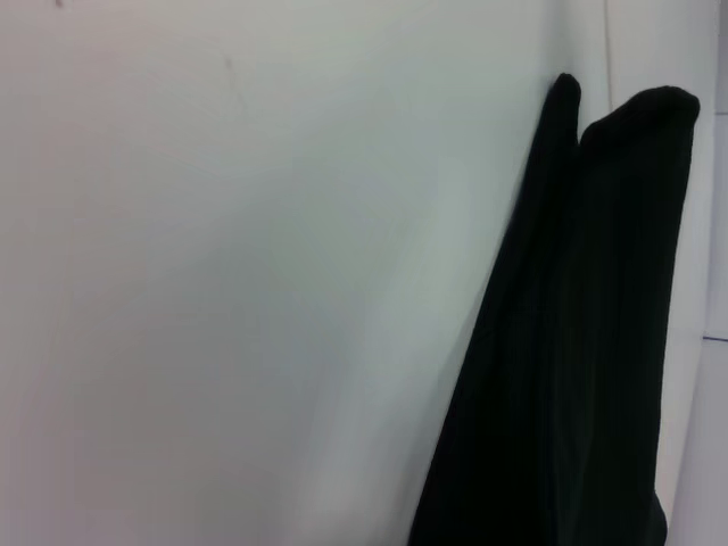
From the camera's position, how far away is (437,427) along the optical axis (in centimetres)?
20.1

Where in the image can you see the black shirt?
(569, 342)

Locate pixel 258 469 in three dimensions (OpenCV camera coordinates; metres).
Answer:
(-0.018, 0.035, 0.128)

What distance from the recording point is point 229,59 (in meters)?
0.11

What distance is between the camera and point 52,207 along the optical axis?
86 millimetres

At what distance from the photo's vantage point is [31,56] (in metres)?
0.08

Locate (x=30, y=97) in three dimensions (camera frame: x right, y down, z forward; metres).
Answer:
(-0.038, -0.021, 0.082)

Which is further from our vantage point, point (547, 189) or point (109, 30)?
point (547, 189)

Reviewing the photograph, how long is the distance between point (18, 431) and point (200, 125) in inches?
1.98

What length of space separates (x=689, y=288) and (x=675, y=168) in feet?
2.19

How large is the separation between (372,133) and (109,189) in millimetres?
73

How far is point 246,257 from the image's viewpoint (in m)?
0.12

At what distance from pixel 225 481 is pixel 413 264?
0.08 meters

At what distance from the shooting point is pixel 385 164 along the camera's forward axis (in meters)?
0.16

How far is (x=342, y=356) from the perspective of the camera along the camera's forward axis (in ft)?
0.49

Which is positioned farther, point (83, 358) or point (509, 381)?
point (509, 381)

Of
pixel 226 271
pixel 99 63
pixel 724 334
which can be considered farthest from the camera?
pixel 724 334

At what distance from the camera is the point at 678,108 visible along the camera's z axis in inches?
9.70
